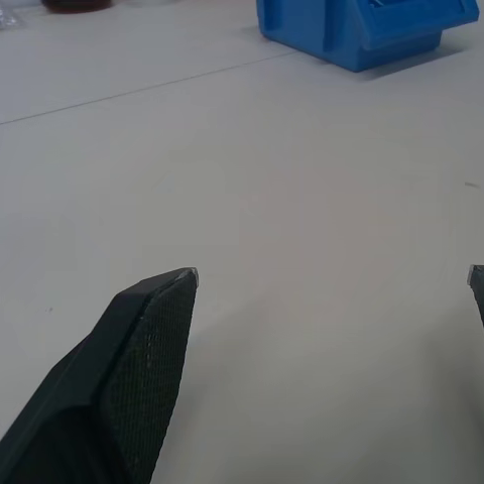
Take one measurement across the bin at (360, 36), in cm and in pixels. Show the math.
True size ≈ 16.2 cm
Opposite edges: (263, 36), (441, 36)
Size in the image = 441 − 263 = 178 px
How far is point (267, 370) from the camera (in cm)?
11.8
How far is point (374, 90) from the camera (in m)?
0.30
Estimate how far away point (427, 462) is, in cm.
9.8
